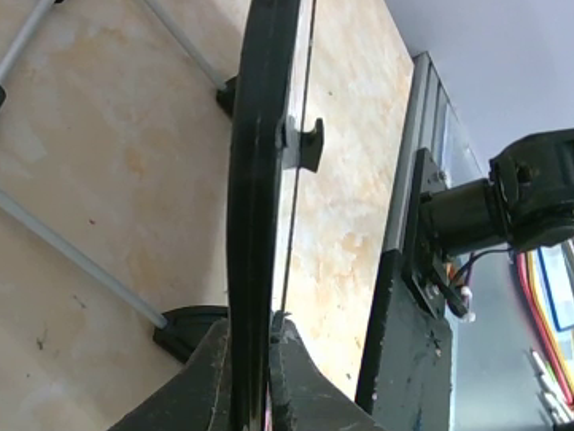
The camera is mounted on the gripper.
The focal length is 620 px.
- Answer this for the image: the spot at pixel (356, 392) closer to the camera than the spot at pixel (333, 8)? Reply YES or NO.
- YES
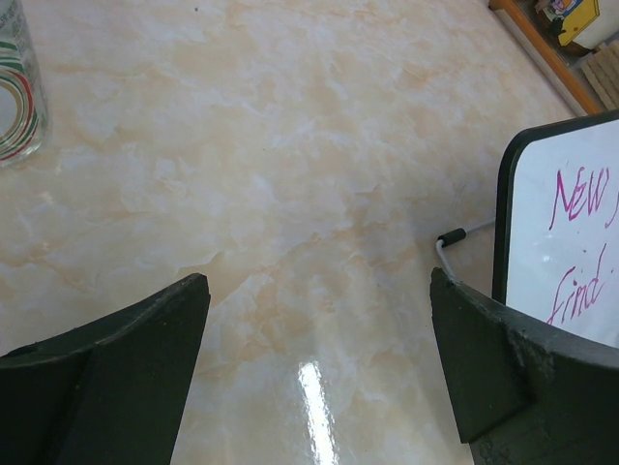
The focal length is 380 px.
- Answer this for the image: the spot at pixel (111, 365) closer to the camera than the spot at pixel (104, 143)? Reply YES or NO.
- YES
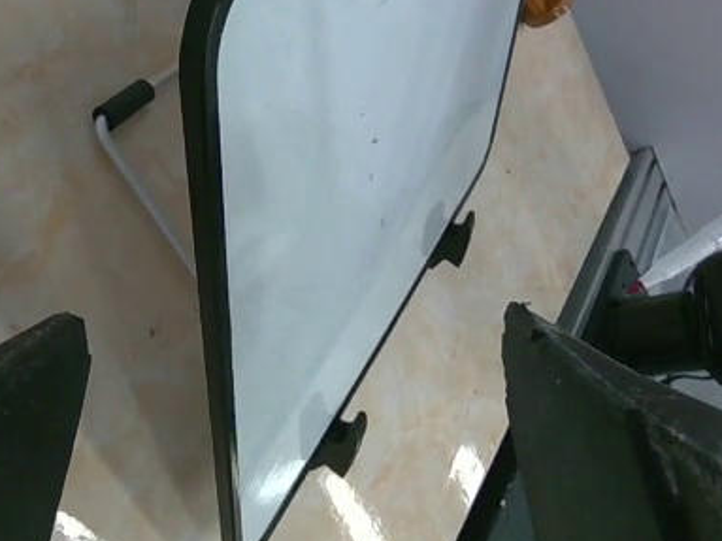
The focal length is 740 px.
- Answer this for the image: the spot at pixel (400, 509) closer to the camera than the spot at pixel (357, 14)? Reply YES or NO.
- NO
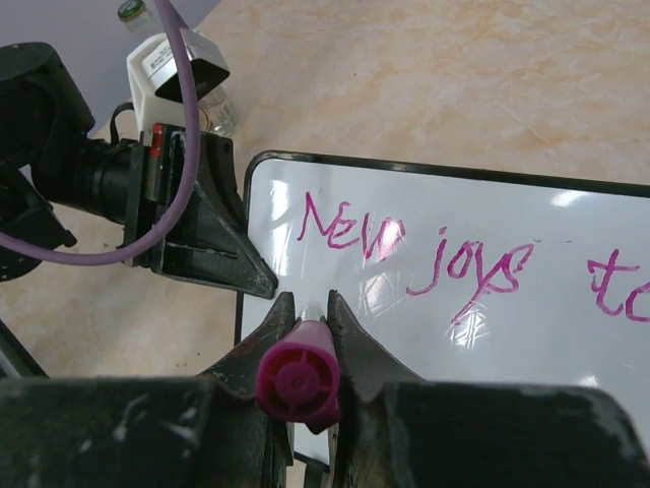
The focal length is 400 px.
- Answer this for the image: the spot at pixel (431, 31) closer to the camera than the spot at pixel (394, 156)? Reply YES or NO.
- NO
